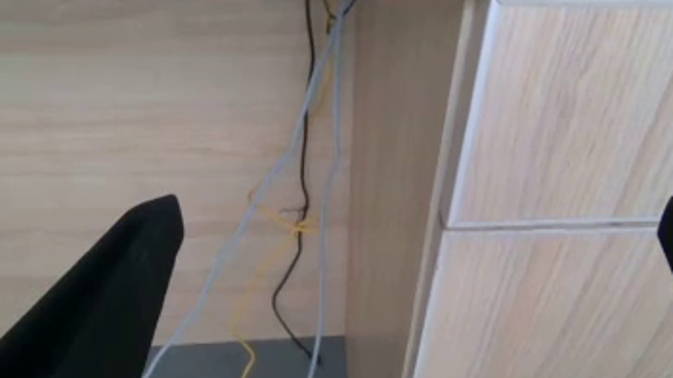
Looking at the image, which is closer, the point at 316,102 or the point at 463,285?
the point at 463,285

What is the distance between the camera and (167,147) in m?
0.84

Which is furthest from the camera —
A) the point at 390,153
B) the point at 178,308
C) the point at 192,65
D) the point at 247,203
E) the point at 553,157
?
the point at 178,308

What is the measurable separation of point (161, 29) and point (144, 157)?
0.20 meters

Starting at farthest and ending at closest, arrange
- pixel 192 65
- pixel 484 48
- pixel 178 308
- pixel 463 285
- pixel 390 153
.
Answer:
pixel 178 308, pixel 192 65, pixel 390 153, pixel 463 285, pixel 484 48

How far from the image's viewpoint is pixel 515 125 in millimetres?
304

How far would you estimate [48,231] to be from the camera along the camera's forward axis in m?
0.95

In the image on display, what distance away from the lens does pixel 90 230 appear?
3.126ft

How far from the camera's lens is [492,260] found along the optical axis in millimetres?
386

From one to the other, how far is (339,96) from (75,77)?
0.31 meters

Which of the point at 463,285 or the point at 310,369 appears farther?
the point at 310,369

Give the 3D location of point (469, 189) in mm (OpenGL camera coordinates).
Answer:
(73, -2, -338)

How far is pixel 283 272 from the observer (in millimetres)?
1030

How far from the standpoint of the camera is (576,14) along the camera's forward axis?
10.26 inches

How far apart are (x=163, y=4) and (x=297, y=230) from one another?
0.38 m

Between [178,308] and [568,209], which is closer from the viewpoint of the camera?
[568,209]

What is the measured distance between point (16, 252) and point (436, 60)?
863mm

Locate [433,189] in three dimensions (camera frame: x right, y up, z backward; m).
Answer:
(0.056, -0.002, -0.358)

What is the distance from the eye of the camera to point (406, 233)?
0.44 meters

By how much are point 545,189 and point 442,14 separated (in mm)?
112

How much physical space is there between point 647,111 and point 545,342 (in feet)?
0.70

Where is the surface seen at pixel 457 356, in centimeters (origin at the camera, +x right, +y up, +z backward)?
(9.0, -12.5, -44.9)

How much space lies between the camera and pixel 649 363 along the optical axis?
484 millimetres
